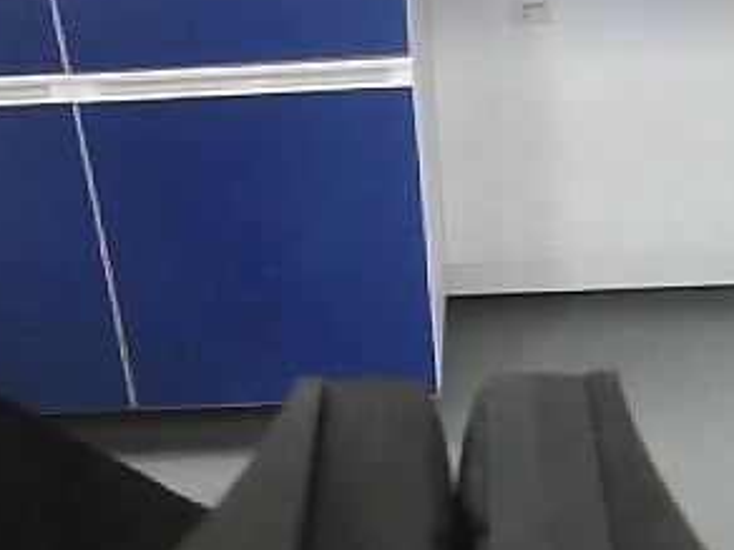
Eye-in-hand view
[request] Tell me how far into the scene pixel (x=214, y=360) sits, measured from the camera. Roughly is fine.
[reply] I'd say 62in.
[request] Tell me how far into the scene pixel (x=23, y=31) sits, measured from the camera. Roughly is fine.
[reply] I'd say 55in.
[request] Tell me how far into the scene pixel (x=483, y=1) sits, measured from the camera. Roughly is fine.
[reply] I'd say 66in.
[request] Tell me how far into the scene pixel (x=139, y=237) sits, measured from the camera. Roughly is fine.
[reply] I'd say 59in.
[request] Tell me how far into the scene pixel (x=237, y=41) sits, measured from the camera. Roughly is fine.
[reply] I'd say 54in.
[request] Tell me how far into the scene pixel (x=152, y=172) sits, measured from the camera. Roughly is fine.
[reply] I'd say 58in.
